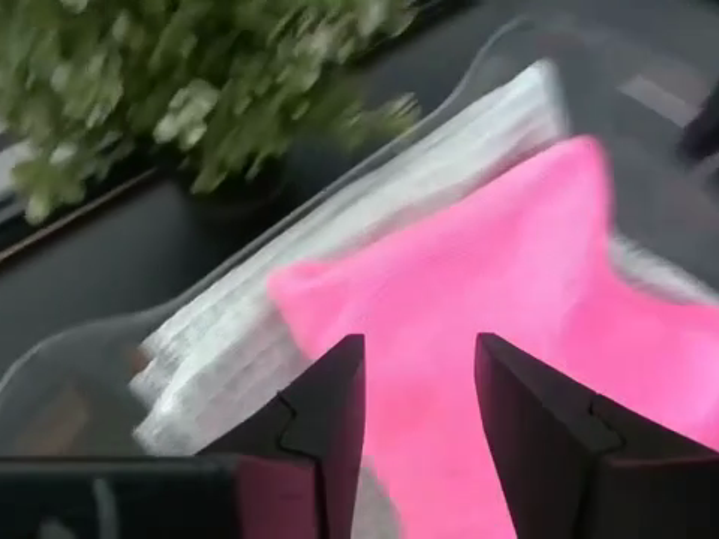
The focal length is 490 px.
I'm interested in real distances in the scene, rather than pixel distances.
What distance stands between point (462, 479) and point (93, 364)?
0.19m

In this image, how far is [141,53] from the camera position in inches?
5.09

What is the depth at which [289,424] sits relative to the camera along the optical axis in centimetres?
6.5

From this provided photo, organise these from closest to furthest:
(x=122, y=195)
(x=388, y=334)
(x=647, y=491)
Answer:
(x=647, y=491) → (x=388, y=334) → (x=122, y=195)

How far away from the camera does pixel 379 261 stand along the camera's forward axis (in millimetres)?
155

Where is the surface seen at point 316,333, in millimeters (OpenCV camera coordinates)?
(-13, 20, 150)

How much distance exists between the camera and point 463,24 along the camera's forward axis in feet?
1.20

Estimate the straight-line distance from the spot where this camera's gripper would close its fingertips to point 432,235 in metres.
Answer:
0.06

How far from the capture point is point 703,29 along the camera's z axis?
363 mm

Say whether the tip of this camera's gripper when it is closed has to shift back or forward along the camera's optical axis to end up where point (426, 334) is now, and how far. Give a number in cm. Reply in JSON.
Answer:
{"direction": "forward", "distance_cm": 4.6}

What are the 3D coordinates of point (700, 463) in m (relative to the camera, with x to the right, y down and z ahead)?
(0.030, 0.017, 0.041)

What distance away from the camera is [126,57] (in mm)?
128

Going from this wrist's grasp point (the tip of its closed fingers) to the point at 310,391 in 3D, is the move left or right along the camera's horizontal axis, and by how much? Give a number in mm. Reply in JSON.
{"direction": "left", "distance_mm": 22}

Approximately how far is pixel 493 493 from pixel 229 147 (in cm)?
13.5

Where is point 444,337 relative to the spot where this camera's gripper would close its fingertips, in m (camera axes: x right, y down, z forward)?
(0.013, 0.002, 0.047)

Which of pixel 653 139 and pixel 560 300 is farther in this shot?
pixel 653 139

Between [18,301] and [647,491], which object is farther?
[18,301]

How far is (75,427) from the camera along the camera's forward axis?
229 millimetres

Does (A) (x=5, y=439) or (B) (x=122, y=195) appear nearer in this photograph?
(A) (x=5, y=439)

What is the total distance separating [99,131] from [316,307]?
8.0 centimetres

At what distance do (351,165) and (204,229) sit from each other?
3.72 inches

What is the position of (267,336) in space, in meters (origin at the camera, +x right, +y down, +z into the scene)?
(-0.029, 0.021, 0.156)

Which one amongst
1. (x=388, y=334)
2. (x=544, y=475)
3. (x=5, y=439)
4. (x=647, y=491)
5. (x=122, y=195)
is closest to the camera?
(x=647, y=491)

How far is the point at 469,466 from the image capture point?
0.15 meters

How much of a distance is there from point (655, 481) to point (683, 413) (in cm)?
14.8

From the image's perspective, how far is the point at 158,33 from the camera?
13.0 centimetres

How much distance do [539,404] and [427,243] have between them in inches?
3.64
